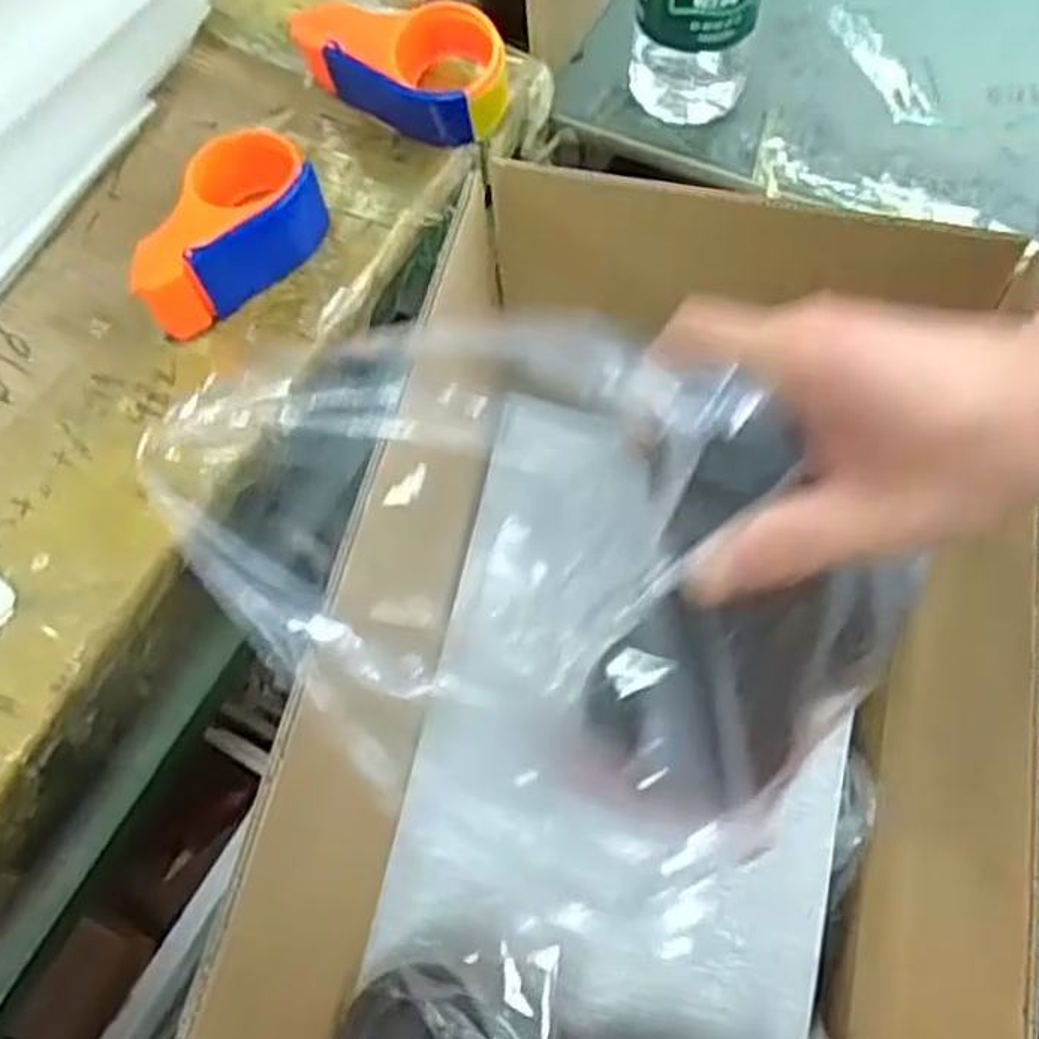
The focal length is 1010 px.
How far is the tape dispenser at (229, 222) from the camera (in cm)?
72.0
